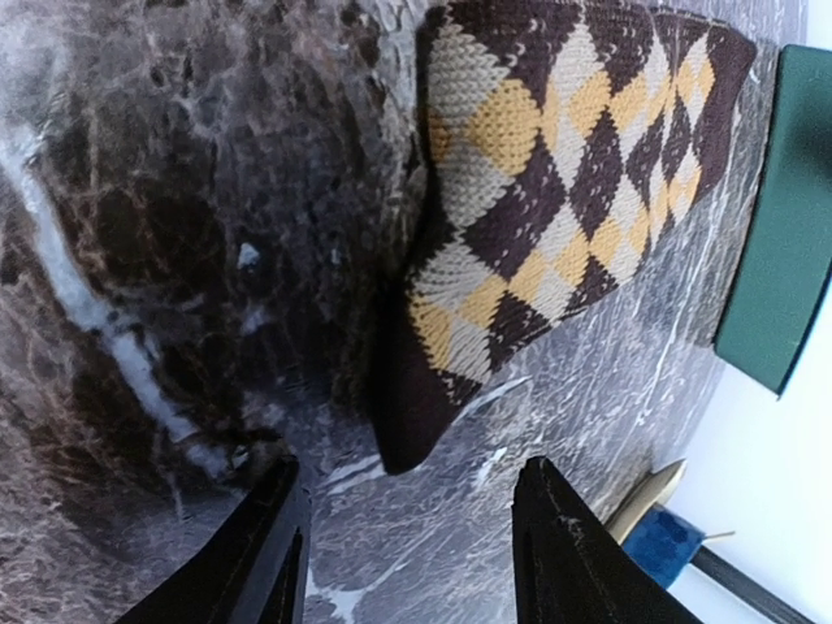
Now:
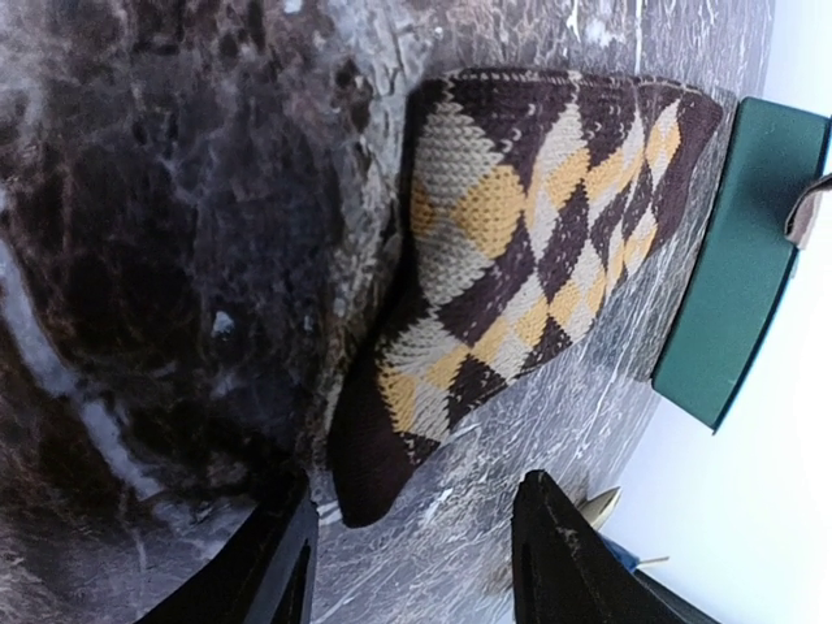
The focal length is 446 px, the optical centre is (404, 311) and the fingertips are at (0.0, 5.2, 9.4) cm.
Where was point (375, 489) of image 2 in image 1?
[414, 430]
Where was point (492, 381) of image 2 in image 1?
[534, 321]
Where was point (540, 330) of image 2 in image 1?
[581, 269]
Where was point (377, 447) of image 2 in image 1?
[413, 385]
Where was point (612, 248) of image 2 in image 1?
[654, 189]
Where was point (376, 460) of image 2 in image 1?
[413, 399]
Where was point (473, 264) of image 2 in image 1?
[493, 182]
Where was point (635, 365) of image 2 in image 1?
[694, 327]
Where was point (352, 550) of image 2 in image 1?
[402, 510]
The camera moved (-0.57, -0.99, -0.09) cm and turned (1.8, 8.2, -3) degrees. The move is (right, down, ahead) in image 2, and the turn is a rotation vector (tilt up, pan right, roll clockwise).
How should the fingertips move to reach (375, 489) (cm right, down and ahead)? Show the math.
Same point in image 1: (414, 430)
Lens distortion: too large to triangulate
Depth: about 8.8 cm
Right of the camera: about -0.6 cm
Down from the camera: about 3.7 cm
Offset = (right, down, depth) - fingertips = (-0.6, 3.7, 8.8) - (0.0, 5.2, 9.4) = (-0.6, -1.5, -0.6) cm
Would the fingertips close on that exact spot? maybe
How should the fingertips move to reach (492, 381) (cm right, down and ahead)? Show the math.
Same point in image 1: (534, 321)
Lens distortion: small
Without the rotation = (534, 321) rotated by (-1.8, -8.2, 3) degrees = (466, 339)
Disparity in y = 339 - 381 = -42 px
Pixels from centre = 339 - 311 = 28 px
Depth = (focal length * move down - pixels from centre * move ahead) / disparity = (446 * (-0.99) - 28 * (-0.09)) / (-42) = (-441.54 - (-2.52)) / (-42) = -439.02 / (-42) = 10.5 cm
Right of the camera = (x - centre x) * depth / focal length = (492 - 404) * 10.5 / 446 = 2.1 cm
Down from the camera = (y - centre y) * depth / focal length = (381 - 311) * 10.5 / 446 = 1.6 cm
Offset = (right, down, depth) - fingertips = (2.1, 1.6, 10.5) - (0.0, 5.2, 9.4) = (2.1, -3.6, 1.1) cm
Would the fingertips close on that exact spot? no
